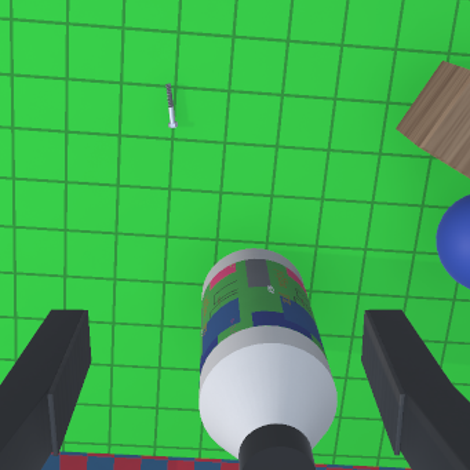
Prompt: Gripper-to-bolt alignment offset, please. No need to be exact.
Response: Left 30 mm / up 10 mm.

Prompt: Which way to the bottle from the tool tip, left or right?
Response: Right.

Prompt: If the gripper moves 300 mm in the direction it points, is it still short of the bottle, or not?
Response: No.

